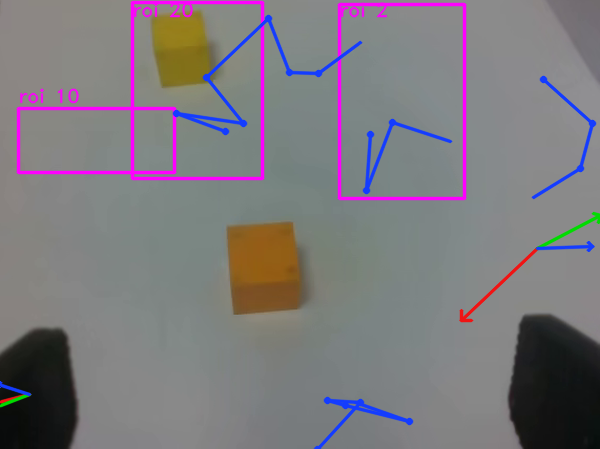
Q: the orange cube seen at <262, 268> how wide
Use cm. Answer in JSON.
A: {"result_cm": 4.0}
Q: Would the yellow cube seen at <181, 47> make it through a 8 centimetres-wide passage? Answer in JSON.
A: {"result": true}
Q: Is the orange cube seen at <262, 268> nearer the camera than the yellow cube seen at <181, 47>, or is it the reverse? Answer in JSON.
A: {"result": "orange cube"}
